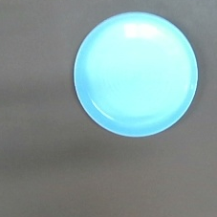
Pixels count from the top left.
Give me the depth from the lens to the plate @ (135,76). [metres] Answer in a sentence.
Looking through the camera, the plate @ (135,76) is about 0.570 metres away.

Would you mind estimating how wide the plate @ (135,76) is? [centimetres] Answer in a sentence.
From the image, the width of the plate @ (135,76) is estimated at 18.8 centimetres.

